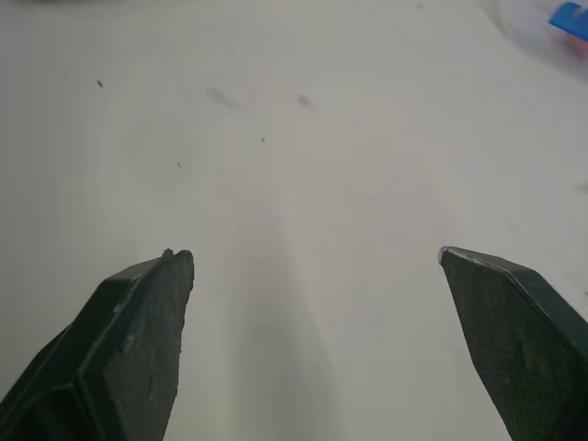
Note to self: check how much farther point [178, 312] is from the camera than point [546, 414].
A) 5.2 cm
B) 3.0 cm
B) 3.0 cm
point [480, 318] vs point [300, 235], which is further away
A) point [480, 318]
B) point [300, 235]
B) point [300, 235]
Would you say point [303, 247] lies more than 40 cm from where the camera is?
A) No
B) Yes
A) No
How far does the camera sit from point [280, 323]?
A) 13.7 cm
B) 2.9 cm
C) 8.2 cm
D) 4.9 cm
A) 13.7 cm
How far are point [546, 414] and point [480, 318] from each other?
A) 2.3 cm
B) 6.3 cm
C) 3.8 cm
A) 2.3 cm
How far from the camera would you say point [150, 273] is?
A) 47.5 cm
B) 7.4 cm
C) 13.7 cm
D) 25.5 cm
B) 7.4 cm
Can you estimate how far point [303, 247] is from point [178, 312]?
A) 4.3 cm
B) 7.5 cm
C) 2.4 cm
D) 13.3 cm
B) 7.5 cm
